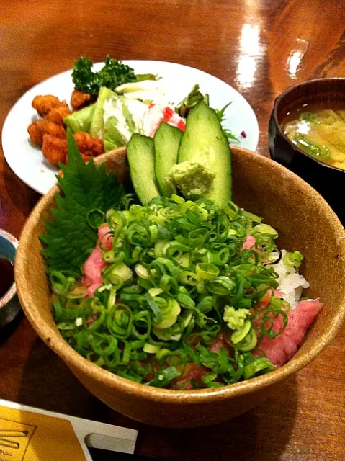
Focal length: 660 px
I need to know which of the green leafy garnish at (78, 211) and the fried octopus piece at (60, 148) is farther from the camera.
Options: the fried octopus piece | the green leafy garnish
the fried octopus piece
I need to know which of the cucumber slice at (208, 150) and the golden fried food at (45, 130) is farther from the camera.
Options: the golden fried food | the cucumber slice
the golden fried food
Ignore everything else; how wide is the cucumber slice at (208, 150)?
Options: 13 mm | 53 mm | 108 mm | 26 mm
26 mm
